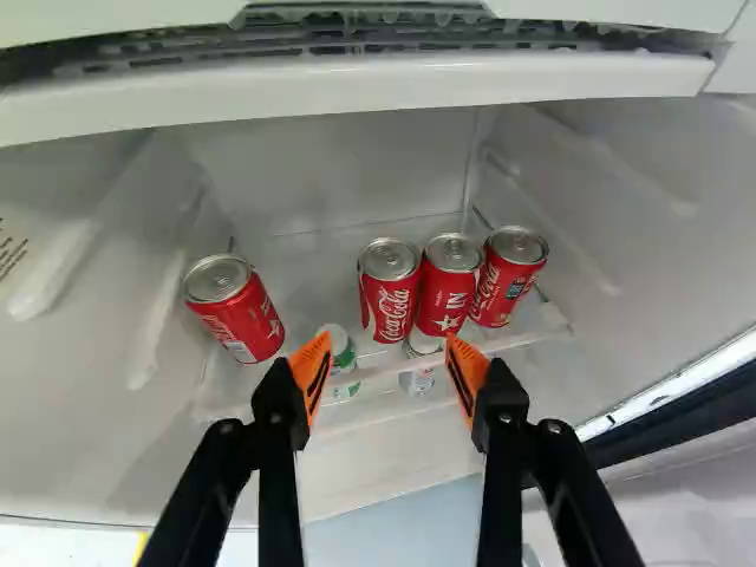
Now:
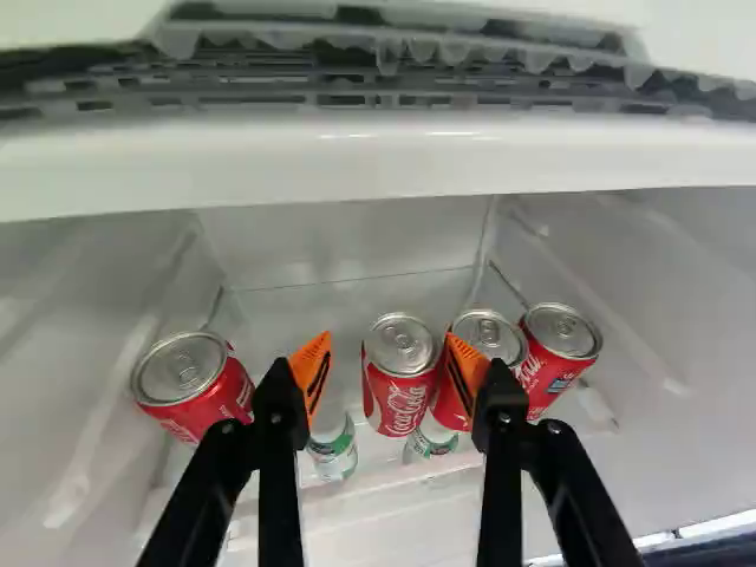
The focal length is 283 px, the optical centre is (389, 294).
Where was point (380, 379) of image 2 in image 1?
[372, 286]
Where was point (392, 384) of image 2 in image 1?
[381, 288]
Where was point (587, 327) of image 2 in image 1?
[538, 241]
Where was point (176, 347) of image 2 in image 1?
[212, 264]
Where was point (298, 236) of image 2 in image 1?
[296, 187]
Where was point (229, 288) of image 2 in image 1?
[238, 240]
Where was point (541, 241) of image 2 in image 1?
[514, 180]
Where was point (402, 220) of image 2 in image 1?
[390, 168]
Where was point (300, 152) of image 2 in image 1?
[306, 79]
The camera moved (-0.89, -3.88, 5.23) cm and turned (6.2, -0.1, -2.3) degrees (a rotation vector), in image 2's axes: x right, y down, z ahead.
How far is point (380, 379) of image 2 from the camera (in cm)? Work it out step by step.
Match in image 1: (372, 286)
Lens distortion: small
Without the rotation = (372, 286) rotated by (-6.2, 0.1, 2.3) degrees = (372, 316)
Disparity in y = 316 - 379 = -63 px
Pixels from centre = 316 - 294 = 22 px
Depth = (focal length · move down - pixels from centre · move ahead) / disparity = (283 · (-3.88) - 22 · 5.23) / (-63) = (-1098.04 - 115.06) / (-63) = -1213.1 / (-63) = 19.3 cm
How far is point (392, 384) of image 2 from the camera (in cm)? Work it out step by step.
Match in image 1: (381, 288)
Lens distortion: small
Without the rotation = (381, 288) rotated by (-6.2, 0.1, 2.3) degrees = (381, 318)
Disparity in y = 318 - 384 = -66 px
Pixels from centre = 318 - 294 = 24 px
Depth = (focal length · move down - pixels from centre · move ahead) / disparity = (283 · (-3.88) - 24 · 5.23) / (-66) = (-1098.04 - 125.52) / (-66) = -1223.56 / (-66) = 18.5 cm
